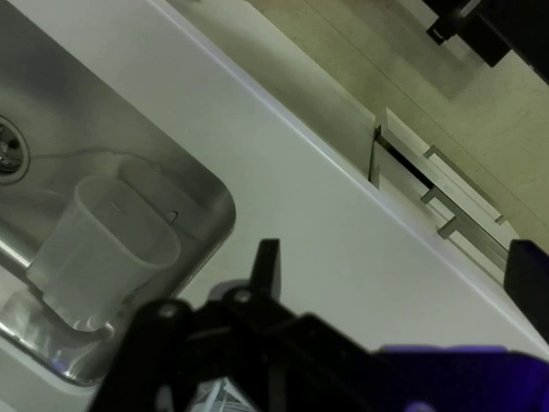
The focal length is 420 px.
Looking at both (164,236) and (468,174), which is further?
(468,174)

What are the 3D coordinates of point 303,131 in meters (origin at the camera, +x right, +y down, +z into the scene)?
(0.031, -0.078, 0.438)

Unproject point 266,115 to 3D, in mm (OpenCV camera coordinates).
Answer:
(-8, -93, 435)

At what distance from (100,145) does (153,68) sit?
0.275 m

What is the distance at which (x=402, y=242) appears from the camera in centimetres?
44.9

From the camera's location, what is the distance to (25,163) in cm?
73.1

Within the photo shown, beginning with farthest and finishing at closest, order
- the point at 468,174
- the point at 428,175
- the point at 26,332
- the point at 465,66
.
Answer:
the point at 468,174
the point at 465,66
the point at 428,175
the point at 26,332

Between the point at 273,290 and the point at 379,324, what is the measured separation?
15.75 inches

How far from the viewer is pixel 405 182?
2.331 feet

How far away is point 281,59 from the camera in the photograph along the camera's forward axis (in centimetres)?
86.0

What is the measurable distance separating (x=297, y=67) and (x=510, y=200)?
0.828 meters

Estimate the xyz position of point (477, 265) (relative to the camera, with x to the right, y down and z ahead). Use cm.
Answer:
(28.1, 8.2, 55.8)

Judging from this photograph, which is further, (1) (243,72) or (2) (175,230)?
(2) (175,230)

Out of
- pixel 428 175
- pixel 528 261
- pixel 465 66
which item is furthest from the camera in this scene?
pixel 465 66

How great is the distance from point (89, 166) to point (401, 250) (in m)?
0.506

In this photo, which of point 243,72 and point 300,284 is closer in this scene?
point 243,72

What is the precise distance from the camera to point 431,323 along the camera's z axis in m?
0.475

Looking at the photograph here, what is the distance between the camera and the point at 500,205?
1.279 metres

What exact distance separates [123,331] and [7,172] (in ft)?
1.079

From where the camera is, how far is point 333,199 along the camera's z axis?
1.479 feet

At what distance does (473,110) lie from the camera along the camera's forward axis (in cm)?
119.5

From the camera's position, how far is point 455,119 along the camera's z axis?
1218 mm

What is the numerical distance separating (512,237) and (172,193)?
2.585ft
